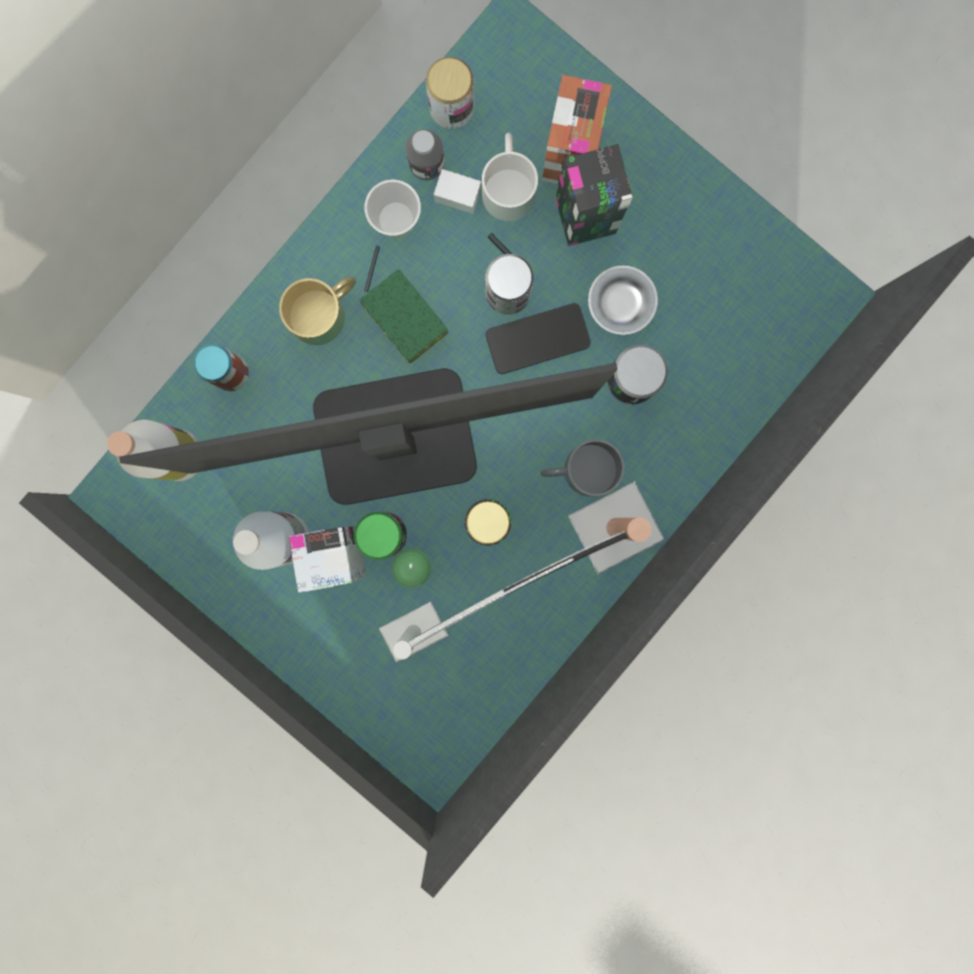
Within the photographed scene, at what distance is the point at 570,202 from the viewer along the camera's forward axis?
5.724 feet

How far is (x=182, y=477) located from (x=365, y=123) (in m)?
0.986

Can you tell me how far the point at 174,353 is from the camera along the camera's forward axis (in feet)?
8.252

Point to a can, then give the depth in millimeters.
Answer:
(380, 535), 1772 millimeters

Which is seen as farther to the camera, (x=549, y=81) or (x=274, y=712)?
(x=549, y=81)

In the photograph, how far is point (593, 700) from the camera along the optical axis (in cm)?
154.1

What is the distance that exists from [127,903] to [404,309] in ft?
4.436

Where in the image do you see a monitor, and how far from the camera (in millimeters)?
(386, 431), 1617 millimeters

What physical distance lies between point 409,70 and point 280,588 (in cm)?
116.0

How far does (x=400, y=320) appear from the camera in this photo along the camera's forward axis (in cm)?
186.2

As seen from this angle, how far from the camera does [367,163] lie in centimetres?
190.7

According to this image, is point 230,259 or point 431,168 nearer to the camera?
point 431,168

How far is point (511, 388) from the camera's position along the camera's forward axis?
57.72 inches

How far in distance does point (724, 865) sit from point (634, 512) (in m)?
0.952

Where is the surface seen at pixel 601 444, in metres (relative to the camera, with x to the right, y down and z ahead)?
(0.163, -0.060, 1.849)

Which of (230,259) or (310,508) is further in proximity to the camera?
(230,259)

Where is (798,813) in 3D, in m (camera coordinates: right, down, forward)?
(0.597, 0.627, 2.495)

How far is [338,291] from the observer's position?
1832 mm

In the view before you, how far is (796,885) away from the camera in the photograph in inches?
98.11
